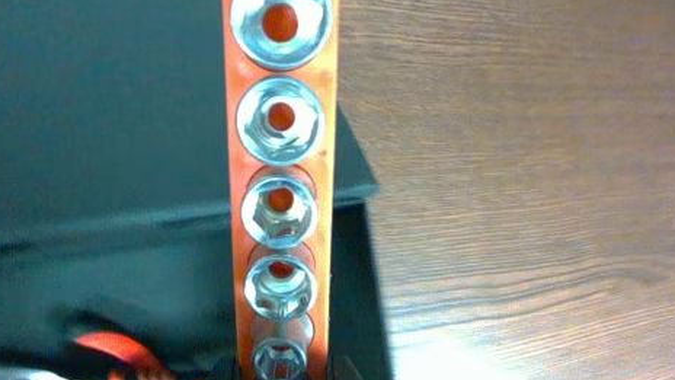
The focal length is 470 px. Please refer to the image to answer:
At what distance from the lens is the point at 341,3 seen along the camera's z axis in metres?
0.293

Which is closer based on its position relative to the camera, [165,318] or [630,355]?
[165,318]

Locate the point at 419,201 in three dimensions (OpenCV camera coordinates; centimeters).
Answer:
(4.9, 0.7, 29.6)

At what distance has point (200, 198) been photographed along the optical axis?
6.00 inches

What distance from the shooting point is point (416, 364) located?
27.6cm

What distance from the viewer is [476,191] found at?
0.318 metres

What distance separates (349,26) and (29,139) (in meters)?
0.201

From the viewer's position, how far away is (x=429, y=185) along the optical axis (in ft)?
0.988

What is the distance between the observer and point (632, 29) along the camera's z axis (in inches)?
16.74

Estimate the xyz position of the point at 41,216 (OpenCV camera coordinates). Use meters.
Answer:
(-0.087, 0.008, 0.129)

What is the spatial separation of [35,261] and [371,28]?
228mm

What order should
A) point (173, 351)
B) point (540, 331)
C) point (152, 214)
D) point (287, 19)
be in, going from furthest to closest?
point (540, 331)
point (173, 351)
point (152, 214)
point (287, 19)

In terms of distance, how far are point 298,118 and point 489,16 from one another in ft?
1.057

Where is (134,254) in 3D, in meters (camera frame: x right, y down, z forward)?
(-0.095, 0.030, 0.210)

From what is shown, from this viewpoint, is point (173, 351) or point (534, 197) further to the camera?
point (534, 197)

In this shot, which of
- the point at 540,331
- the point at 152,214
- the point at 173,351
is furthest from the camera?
the point at 540,331

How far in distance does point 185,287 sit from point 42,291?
0.204ft

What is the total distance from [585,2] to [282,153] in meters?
0.416

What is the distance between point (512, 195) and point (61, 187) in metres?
0.281

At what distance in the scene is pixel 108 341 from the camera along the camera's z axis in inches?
7.46

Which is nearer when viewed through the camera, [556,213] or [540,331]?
[540,331]

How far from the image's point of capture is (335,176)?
177 millimetres

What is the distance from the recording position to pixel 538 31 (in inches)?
14.60
